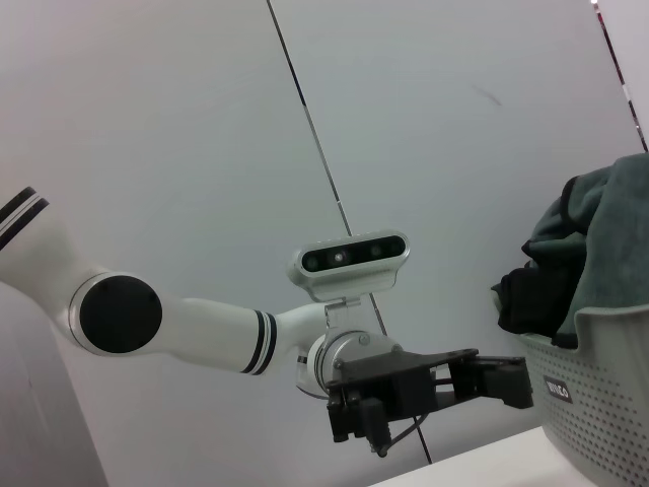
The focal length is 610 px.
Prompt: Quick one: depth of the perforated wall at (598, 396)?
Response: 0.507 m

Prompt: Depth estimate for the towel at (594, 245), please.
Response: 0.518 m

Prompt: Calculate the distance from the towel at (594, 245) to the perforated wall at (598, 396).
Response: 0.124 m

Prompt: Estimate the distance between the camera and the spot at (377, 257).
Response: 0.481 m

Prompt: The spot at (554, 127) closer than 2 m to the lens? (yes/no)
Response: Yes

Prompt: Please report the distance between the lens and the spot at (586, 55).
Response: 0.793 m

